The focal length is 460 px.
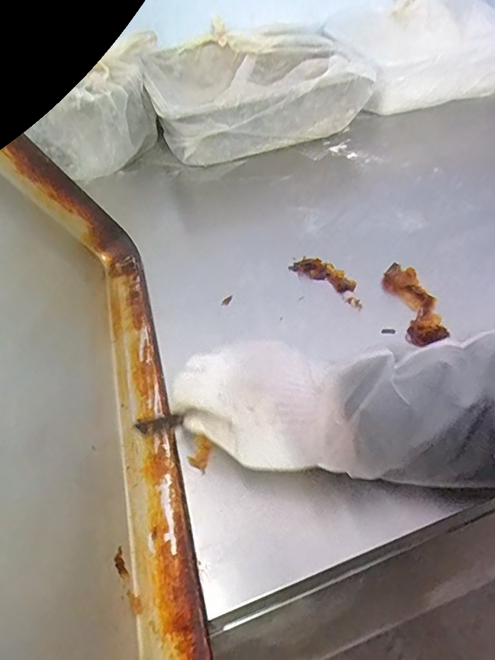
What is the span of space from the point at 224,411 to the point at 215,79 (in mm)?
659

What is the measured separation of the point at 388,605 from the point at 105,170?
943mm

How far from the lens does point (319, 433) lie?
0.33 m

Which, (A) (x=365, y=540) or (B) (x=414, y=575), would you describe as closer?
(A) (x=365, y=540)

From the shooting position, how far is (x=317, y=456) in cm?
32.8

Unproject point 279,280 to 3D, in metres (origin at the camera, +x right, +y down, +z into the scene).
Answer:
(0.037, -0.057, 0.526)

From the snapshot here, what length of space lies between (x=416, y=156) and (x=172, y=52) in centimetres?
45.5

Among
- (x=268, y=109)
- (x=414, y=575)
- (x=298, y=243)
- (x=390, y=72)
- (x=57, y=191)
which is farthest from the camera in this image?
(x=414, y=575)

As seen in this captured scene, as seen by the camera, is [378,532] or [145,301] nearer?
[378,532]

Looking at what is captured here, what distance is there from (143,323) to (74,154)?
0.35 m

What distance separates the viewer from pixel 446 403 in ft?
1.01

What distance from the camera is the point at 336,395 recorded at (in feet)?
1.07

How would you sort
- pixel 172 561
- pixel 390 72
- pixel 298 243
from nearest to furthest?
1. pixel 172 561
2. pixel 298 243
3. pixel 390 72

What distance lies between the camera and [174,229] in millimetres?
789

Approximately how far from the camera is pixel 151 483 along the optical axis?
14.45 inches

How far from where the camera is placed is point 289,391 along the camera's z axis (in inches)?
13.29

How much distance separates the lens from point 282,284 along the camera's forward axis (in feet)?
1.71

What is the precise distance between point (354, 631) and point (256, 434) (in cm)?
75.3

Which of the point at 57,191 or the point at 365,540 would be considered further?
the point at 57,191

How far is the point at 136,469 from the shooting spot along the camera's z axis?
38.0cm

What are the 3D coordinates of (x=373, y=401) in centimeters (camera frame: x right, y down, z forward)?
(8.7, 4.9, 31.4)

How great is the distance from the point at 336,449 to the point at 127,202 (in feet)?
1.89

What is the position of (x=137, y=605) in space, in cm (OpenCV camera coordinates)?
(-7.6, 19.0, 31.3)
